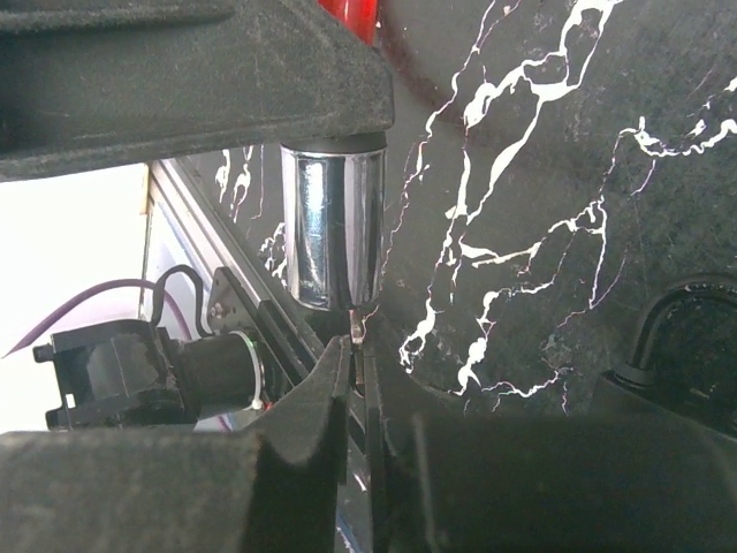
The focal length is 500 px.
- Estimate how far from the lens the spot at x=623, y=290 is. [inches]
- Estimated at 7.0 inches.
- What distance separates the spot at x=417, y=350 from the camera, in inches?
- The depth is 10.5 inches.
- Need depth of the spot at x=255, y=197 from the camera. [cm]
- I'd estimate 39.5 centimetres.
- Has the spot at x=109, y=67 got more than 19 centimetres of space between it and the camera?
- nope
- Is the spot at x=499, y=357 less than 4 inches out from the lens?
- nope
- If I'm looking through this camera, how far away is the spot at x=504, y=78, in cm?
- Somewhere near 20.8 centimetres.
